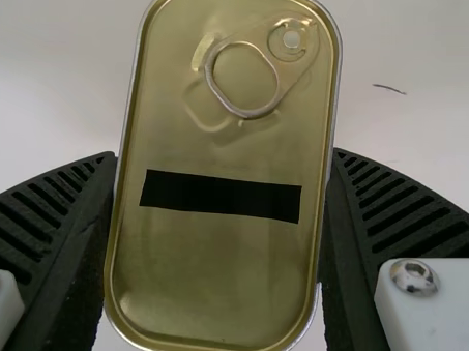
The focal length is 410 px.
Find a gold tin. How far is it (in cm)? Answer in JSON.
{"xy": [228, 142], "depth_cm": 11.4}
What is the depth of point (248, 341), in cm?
10.8
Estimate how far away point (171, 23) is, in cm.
11.8
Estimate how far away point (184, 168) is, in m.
0.113
